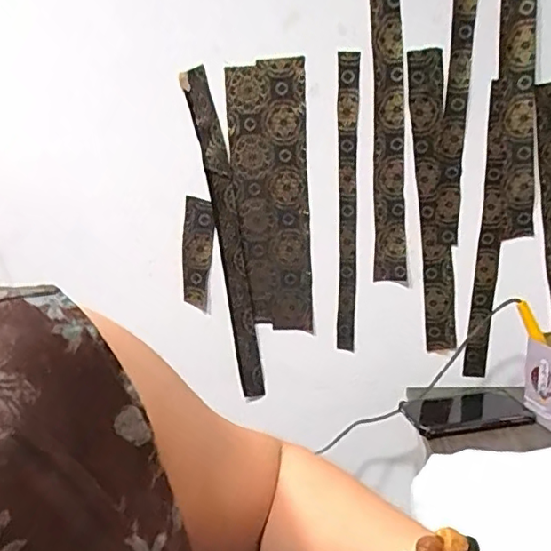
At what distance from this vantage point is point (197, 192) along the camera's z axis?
874 millimetres

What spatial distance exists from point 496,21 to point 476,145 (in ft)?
0.63

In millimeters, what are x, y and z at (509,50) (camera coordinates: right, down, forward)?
(331, -319, 810)

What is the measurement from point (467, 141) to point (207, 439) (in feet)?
2.18

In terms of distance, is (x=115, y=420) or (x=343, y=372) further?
(x=343, y=372)

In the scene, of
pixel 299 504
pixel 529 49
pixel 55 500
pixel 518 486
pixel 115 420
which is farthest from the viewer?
pixel 529 49

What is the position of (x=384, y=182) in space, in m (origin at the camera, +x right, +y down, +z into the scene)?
(0.163, -0.140, 0.858)

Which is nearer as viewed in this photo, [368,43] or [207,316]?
[368,43]

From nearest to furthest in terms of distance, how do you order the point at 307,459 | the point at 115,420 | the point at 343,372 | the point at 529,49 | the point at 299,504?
the point at 115,420, the point at 299,504, the point at 307,459, the point at 529,49, the point at 343,372

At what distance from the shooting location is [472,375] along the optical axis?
0.92 meters

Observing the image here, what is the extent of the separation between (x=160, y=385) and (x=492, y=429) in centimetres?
58.3

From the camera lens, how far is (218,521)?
0.36m

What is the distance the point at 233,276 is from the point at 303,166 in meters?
0.20

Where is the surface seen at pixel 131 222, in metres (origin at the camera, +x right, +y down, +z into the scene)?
(-0.236, -0.087, 0.930)

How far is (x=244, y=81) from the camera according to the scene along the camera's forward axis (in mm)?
838

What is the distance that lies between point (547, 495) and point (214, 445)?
20.66 inches

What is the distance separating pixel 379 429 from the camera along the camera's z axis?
37.35 inches

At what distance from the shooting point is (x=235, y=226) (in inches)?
34.85

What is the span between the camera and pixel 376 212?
0.88 metres

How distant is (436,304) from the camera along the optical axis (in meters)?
0.89

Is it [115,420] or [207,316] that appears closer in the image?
[115,420]

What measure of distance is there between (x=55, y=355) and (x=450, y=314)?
2.491ft

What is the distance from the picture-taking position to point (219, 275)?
904 mm
